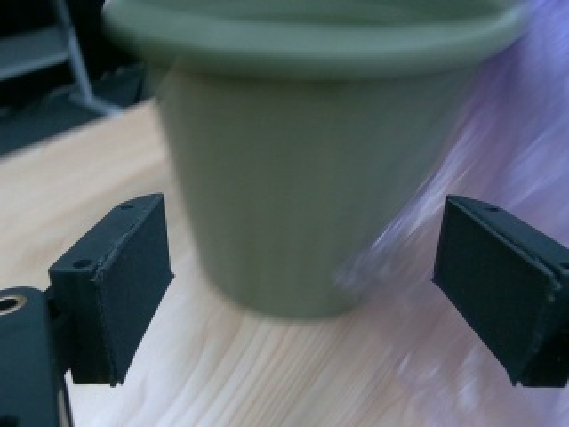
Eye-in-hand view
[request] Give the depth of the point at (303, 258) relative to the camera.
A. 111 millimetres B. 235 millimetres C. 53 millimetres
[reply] B
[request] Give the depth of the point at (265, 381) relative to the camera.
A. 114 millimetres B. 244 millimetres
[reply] B
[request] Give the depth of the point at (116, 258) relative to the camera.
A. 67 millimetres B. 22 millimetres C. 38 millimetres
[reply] A
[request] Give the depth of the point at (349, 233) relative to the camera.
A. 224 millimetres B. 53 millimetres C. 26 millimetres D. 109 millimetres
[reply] A
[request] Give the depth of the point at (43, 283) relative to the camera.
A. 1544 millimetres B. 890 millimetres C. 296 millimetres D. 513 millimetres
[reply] C
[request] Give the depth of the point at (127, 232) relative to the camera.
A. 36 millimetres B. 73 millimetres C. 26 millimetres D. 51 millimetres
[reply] B
